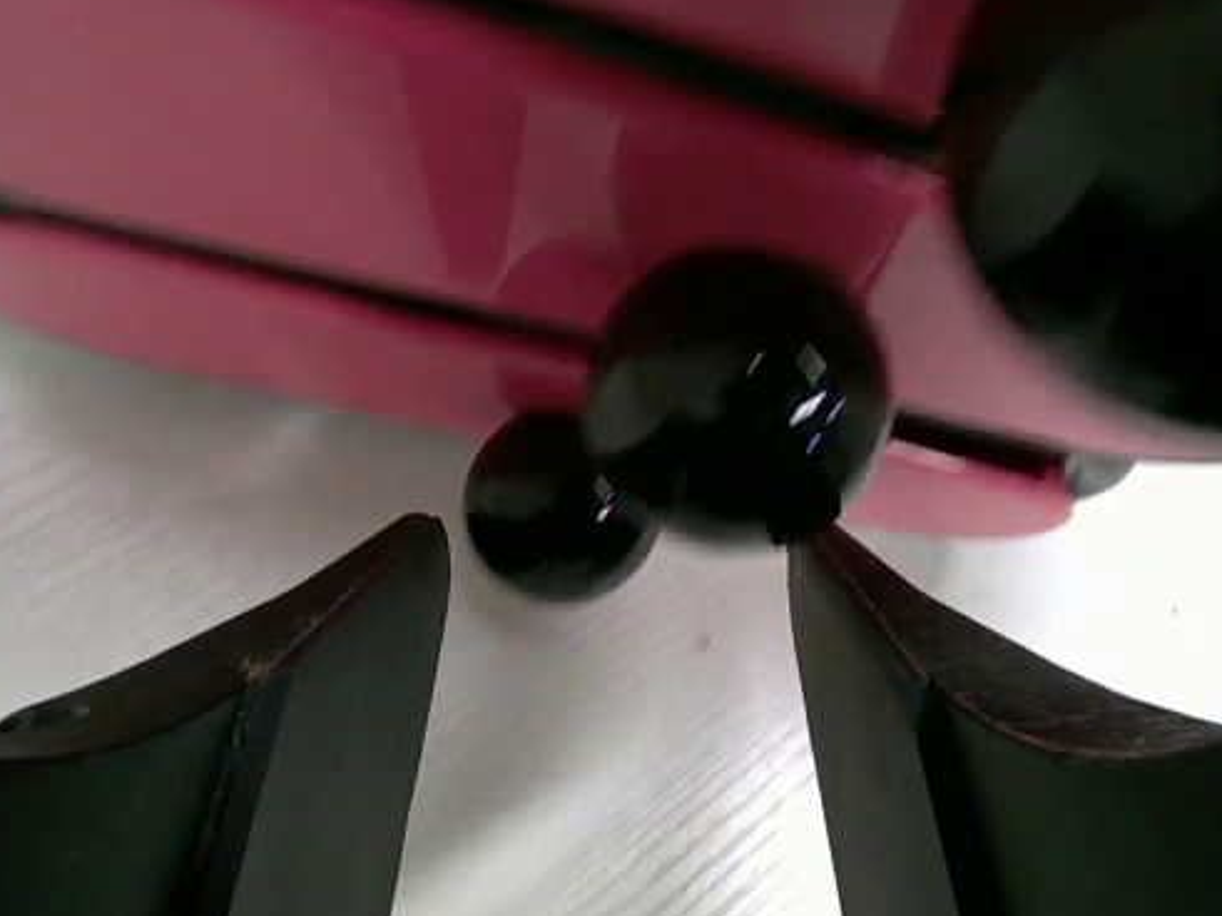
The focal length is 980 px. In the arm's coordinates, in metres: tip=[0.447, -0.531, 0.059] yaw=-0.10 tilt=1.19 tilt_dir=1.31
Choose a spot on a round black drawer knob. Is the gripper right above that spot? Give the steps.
Round black drawer knob: at (735, 401)
Going straight down, the gripper lands at: (615, 533)
Error right in the picture ~ -0.013 m (measured in the arm's xy plane; from this camera angle, the point appears right of the landing spot)
Error up in the picture ~ 0.001 m
Picture right, in the arm's axes = (cos(yaw), sin(yaw)) = (cos(-0.10), sin(-0.10)) = (0.995, -0.100)
Picture up, in the arm's axes = (-sin(yaw), cos(yaw)) = (0.100, 0.995)
Move = error right * picture right + error up * picture up = -0.013 * (0.995, -0.100) + 0.001 * (0.100, 0.995) = (-0.013, 0.002) m
Goal = tip + move = (0.447, -0.531) + (-0.013, 0.002) = (0.434, -0.529) m
Distance to move = sqrt((-0.013)**2 + 0.002**2) = 0.013 m
Lined up (within 0.02 m)? 0.013 < 0.02, so yes
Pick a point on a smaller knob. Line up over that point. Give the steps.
Smaller knob: at (558, 509)
Going straight down, the gripper lands at: (615, 533)
Error right in the picture ~ -0.013 m
Error up in the picture ~ 0.001 m
Picture right, in the arm's axes = (cos(yaw), sin(yaw)) = (cos(-0.10), sin(-0.10)) = (0.995, -0.100)
Picture up, in the arm's axes = (-sin(yaw), cos(yaw)) = (0.100, 0.995)
Move = error right * picture right + error up * picture up = -0.013 * (0.995, -0.100) + 0.001 * (0.100, 0.995) = (-0.013, 0.002) m
Goal = tip + move = (0.447, -0.531) + (-0.013, 0.002) = (0.434, -0.529) m
Distance to move = sqrt((-0.013)**2 + 0.002**2) = 0.013 m
Lined up before moving (within 0.02 m)? 0.013 < 0.02, so yes
